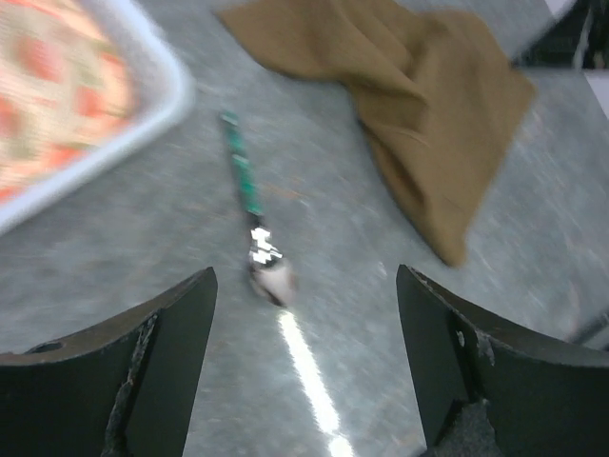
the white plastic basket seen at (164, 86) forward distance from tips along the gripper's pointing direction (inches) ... 7.1
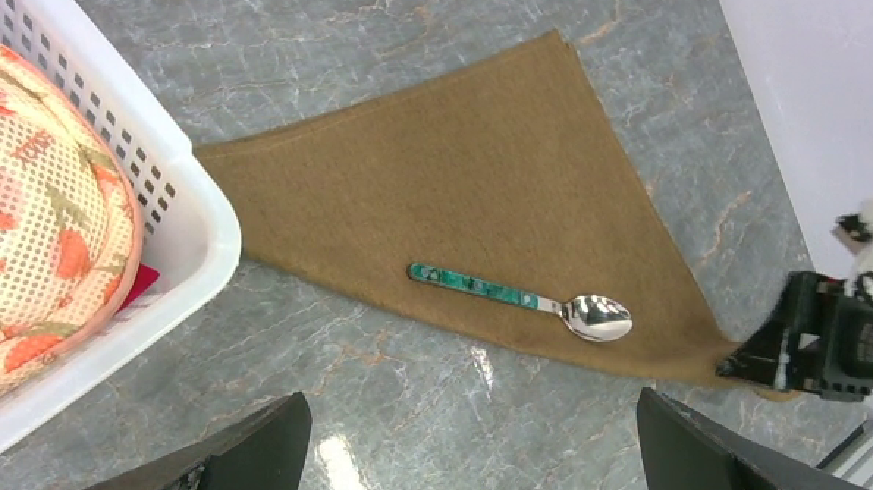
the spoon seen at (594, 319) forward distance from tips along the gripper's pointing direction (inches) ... 9.9
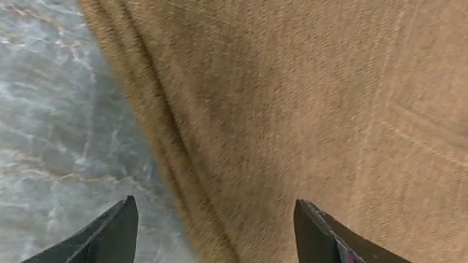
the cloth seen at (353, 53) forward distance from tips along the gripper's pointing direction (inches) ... 3.0
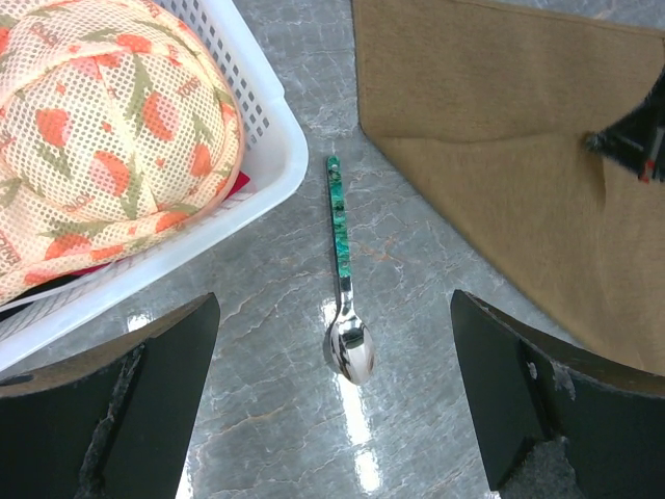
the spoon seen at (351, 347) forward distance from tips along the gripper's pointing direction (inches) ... 3.2
